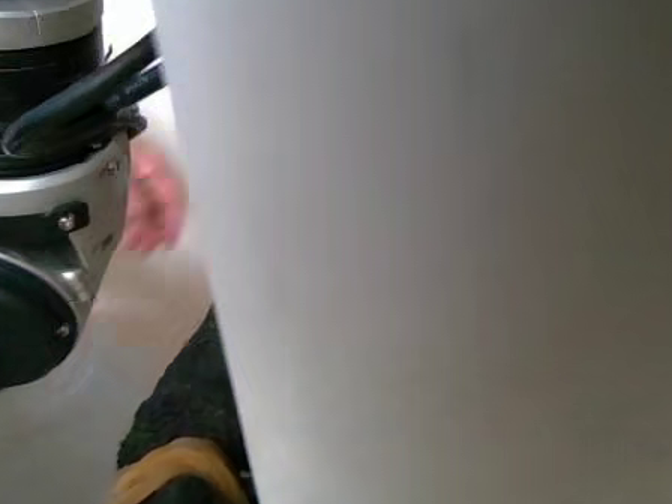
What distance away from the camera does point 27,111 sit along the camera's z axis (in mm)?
177

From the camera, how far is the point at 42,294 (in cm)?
20.5

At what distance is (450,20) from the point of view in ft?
0.130

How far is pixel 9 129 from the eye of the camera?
0.179m

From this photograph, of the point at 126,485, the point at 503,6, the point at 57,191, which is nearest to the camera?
the point at 503,6

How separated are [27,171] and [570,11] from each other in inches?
7.21

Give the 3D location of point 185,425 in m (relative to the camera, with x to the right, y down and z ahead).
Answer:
(-0.016, 0.019, 0.070)

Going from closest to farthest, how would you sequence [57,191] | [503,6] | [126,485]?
[503,6]
[126,485]
[57,191]

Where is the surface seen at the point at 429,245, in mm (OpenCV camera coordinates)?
(7, -1, 47)

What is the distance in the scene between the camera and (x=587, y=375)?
52mm

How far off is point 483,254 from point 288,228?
16 millimetres

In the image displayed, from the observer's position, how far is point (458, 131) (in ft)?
0.141

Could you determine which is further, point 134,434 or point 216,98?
point 134,434

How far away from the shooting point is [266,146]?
49 mm

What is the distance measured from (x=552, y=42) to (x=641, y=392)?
0.032 m

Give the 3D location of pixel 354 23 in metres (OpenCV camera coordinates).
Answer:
(0.001, -0.016, 0.041)

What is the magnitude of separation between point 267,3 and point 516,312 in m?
0.030

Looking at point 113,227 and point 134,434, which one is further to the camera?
point 113,227

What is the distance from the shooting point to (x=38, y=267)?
202 millimetres

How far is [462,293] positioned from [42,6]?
0.536 ft

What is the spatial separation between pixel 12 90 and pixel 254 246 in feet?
0.506

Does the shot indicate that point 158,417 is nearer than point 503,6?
No

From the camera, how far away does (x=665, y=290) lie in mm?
47
